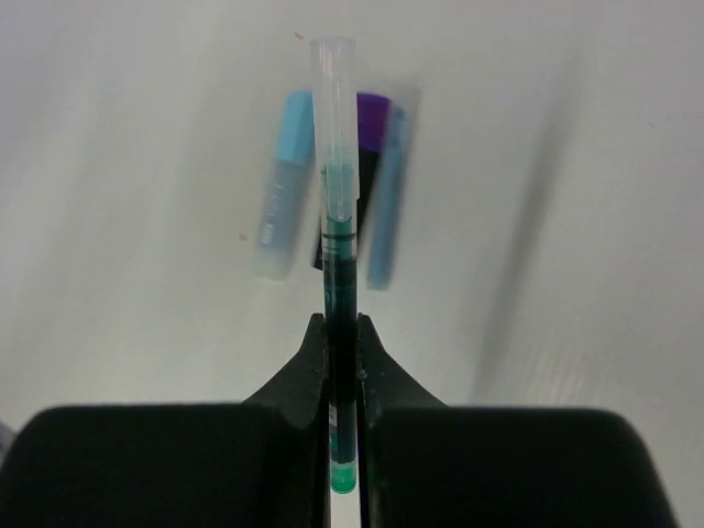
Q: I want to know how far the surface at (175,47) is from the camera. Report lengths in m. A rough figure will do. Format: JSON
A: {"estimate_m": 0.32}
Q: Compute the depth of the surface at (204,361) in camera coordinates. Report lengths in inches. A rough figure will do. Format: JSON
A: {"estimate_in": 11}
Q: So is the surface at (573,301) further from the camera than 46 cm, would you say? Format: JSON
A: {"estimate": false}
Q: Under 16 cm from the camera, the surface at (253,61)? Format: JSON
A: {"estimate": false}
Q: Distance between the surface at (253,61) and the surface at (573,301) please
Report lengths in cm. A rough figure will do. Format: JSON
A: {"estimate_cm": 25}
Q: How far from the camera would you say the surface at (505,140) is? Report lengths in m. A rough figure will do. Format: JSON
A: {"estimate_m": 0.23}
